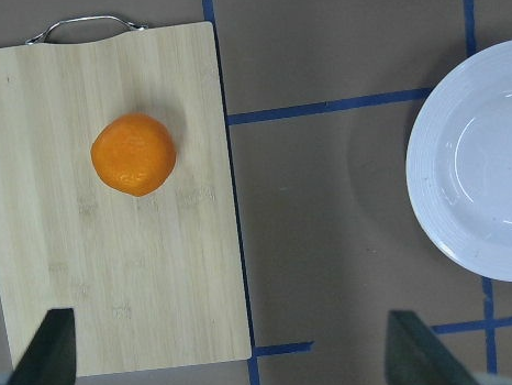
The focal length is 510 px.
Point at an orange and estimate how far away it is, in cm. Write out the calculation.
Pixel: (132, 154)
Endpoints: (105, 183), (164, 124)
Size in pixels = √((164 - 105)² + (183 - 124)²) = 83 px
Actual size ≈ 7.3 cm
Distance = focal length × actual size / size in pixels = 510 × 7.3 / 83 = 44.9 cm
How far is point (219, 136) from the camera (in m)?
0.488
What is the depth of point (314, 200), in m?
0.501
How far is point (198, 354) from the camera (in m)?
0.514
